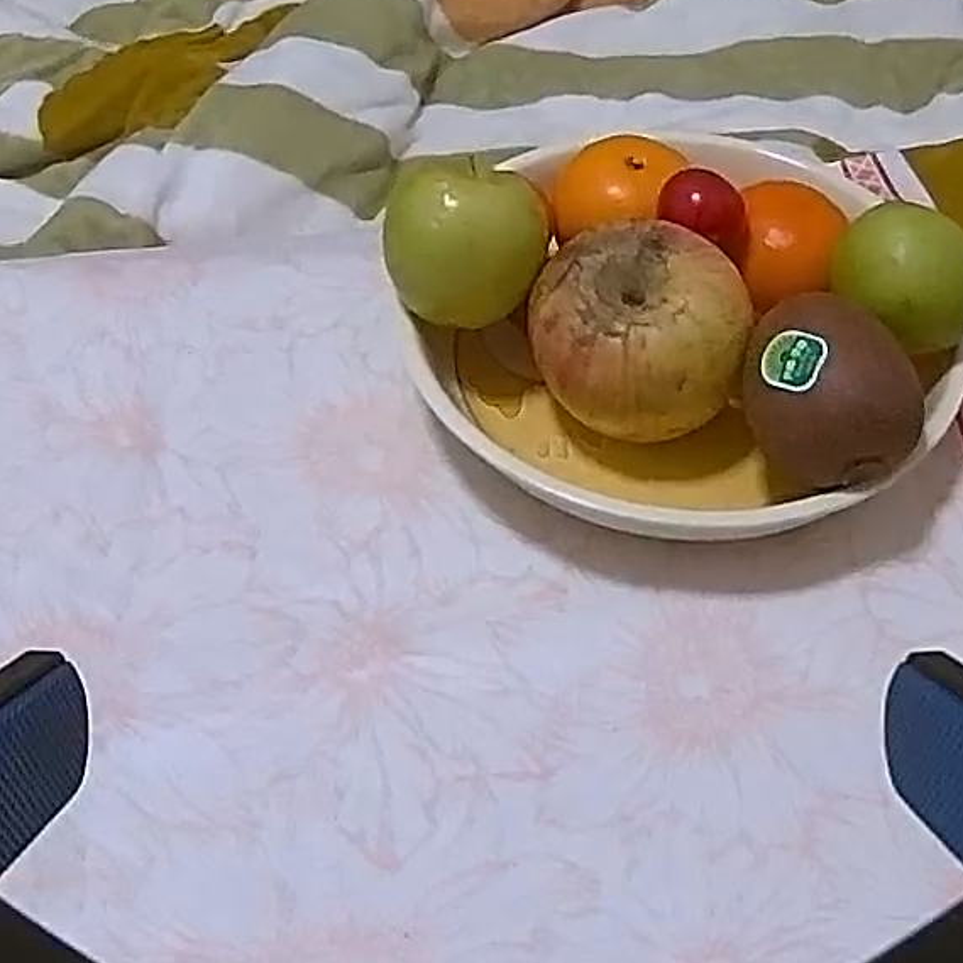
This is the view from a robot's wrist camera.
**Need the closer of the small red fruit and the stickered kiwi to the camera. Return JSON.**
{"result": "stickered kiwi"}

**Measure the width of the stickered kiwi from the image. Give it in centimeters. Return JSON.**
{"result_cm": 5.3}

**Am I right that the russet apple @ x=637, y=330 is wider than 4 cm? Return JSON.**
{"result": true}

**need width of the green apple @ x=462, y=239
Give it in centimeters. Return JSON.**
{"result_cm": 5.5}

